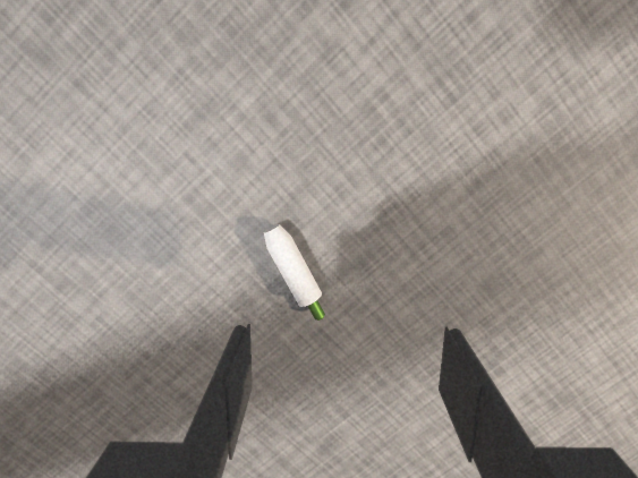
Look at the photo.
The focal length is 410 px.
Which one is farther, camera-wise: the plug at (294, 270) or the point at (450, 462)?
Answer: That would be the point at (450, 462).
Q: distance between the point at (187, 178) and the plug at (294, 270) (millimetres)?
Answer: My estimate is 62 mm.
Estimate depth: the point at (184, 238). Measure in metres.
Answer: It's roughly 0.192 m from the lens.
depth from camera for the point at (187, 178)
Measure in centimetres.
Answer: I'd estimate 18.4 cm.
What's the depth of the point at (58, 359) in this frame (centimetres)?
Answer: That's 21.0 cm.
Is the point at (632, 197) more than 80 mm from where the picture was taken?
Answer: yes
